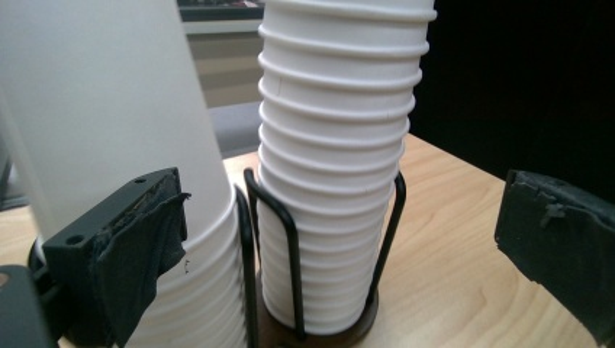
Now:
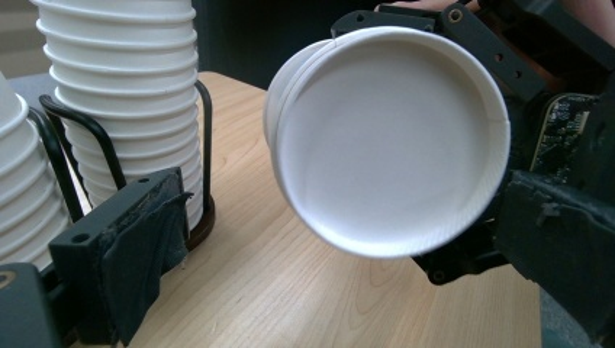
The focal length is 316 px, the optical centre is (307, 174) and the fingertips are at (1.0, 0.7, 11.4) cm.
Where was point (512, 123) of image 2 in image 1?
out of view
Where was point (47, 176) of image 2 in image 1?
[236, 263]
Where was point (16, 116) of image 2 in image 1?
[225, 209]
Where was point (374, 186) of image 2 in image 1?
out of view
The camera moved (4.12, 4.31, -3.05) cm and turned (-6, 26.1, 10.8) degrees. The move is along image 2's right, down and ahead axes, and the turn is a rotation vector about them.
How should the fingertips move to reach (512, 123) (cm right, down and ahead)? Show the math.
In image 1: out of view, so can't triangulate
Depth ≈ 12.7 cm
Right of the camera = (x - centre x) · depth / focal length = (512 - 307) · 12.7 / 316 = 8.2 cm
Down from the camera = (y - centre y) · depth / focal length = (123 - 174) · 12.7 / 316 = -2.0 cm
From the fingertips = (right, down, depth) - fingertips = (8.2, -2.0, 12.7) - (1.0, 0.7, 11.4) = (7.2, -2.7, 1.3) cm
Is that point where the fingertips would close? no
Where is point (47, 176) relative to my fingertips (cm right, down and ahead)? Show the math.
In image 1: (236, 263)
Lens distortion: small
Without the rotation = (236, 263) rotated by (6, -26.1, -10.8) degrees = (81, 273)
Shift in y = 273 - 176 = 97 px
Pixels from centre = 273 - 174 = 99 px
Depth = (focal length · move down - pixels from centre · move ahead) / shift = (316 · 4.31 - 99 · (-3.05)) / 97 = (1361.96 - (-301.95)) / 97 = 1663.91 / 97 = 17.2 cm
Right of the camera = (x - centre x) · depth / focal length = (47 - 307) · 17.2 / 316 = -14.2 cm
Down from the camera = (y - centre y) · depth / focal length = (176 - 174) · 17.2 / 316 = 0.1 cm
From the fingertips = (right, down, depth) - fingertips = (-14.2, 0.1, 17.2) - (1.0, 0.7, 11.4) = (-15.2, -0.6, 5.8) cm
Is that point where the fingertips would close? no
